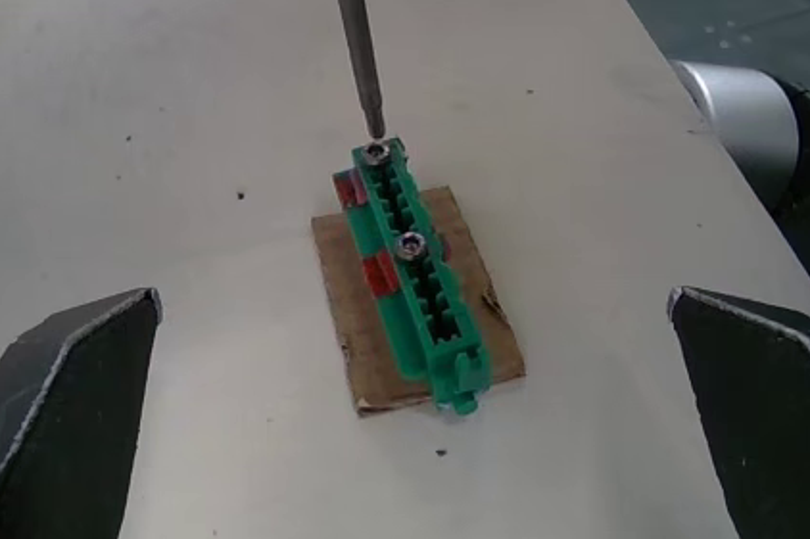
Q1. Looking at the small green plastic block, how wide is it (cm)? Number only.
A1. 1.3

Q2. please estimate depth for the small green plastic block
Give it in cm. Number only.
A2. 11.6

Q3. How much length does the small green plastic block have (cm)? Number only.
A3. 4.9

